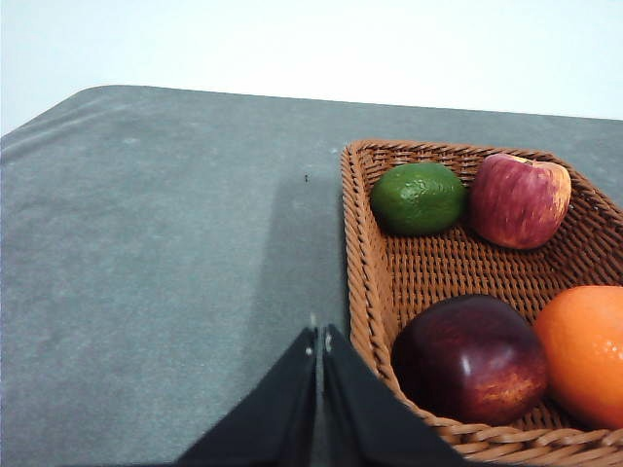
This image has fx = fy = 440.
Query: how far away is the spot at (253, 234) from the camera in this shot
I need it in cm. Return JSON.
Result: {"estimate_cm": 37.2}
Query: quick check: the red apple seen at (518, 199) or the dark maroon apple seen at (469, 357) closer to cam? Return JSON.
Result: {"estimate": "dark maroon apple"}
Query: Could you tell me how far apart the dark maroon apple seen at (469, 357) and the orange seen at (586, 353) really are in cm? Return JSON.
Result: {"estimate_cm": 5.9}
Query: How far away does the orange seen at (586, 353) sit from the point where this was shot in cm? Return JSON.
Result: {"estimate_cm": 20.3}
